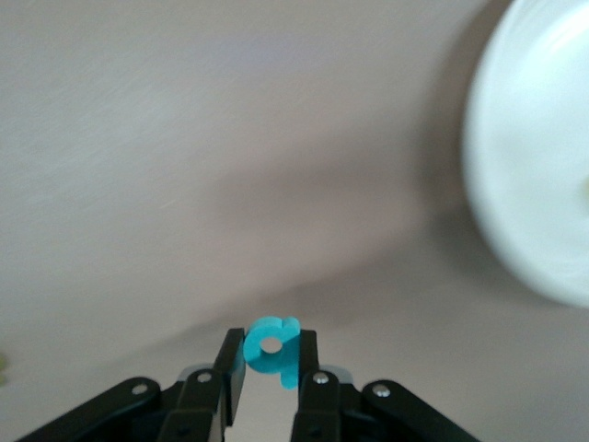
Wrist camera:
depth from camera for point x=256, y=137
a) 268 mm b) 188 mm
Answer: b
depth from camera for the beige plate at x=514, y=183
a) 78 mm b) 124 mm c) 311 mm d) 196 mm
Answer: d
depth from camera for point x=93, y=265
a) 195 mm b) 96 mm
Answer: a
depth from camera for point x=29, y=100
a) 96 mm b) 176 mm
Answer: b
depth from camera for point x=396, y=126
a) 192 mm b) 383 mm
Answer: a
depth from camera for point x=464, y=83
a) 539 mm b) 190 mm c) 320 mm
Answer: b
